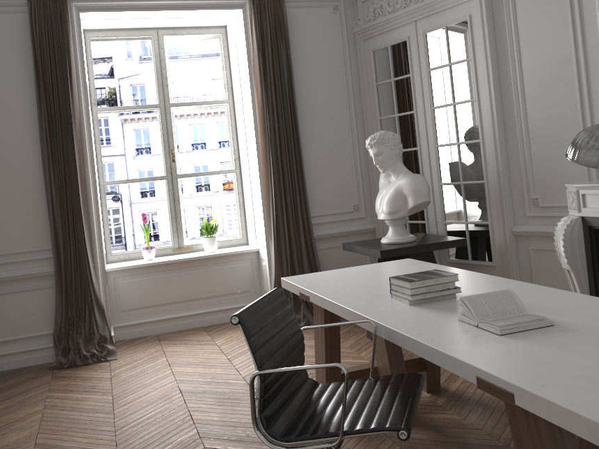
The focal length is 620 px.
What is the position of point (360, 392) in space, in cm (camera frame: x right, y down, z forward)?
(23, 64, 242)

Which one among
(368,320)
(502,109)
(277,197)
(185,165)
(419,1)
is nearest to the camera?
(368,320)

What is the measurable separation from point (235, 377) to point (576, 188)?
2.61 metres

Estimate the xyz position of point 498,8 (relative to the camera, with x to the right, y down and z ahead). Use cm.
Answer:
(154, -168, 472)

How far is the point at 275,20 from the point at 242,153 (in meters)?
1.39

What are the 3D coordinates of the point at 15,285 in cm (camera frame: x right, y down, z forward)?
(-240, 51, 524)

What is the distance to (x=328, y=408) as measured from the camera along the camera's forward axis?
7.61ft

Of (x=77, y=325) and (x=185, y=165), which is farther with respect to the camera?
(x=185, y=165)

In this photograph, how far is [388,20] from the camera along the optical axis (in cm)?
560

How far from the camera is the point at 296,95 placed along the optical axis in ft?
19.5

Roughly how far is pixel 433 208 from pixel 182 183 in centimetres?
469

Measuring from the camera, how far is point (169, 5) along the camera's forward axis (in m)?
5.50

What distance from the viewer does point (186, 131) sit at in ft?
29.9

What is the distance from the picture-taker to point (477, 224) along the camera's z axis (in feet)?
16.9

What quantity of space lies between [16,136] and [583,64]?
448 cm

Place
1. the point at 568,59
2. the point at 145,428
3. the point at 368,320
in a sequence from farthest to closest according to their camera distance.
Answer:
the point at 568,59
the point at 145,428
the point at 368,320

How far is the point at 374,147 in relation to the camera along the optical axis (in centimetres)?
496

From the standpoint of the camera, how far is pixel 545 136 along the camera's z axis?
4.56m

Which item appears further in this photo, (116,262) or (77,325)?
(116,262)

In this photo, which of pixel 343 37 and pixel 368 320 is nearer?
pixel 368 320

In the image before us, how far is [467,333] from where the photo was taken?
2.29 m

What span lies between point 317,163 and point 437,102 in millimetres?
1340

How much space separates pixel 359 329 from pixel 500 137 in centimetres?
199
